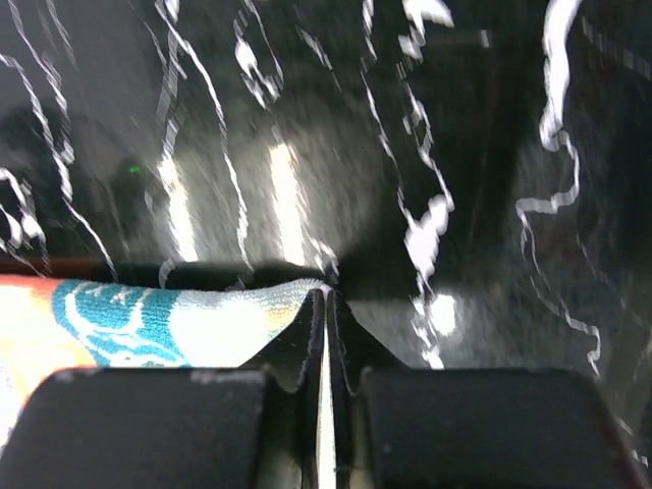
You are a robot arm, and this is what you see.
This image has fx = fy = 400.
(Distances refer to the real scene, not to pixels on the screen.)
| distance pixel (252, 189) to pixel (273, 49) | 4.8 cm. |
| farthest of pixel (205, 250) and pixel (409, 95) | Pixel (205, 250). |
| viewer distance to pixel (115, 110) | 14.8 cm. |
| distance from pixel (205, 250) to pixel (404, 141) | 9.0 cm. |
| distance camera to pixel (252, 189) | 14.7 cm. |
